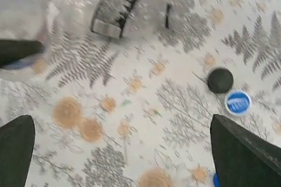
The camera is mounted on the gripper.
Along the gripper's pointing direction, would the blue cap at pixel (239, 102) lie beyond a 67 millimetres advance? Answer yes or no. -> yes
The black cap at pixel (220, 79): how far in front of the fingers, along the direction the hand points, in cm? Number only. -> 17.2
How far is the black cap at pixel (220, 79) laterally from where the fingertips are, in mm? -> 110 to the right
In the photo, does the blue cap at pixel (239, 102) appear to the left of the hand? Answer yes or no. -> no
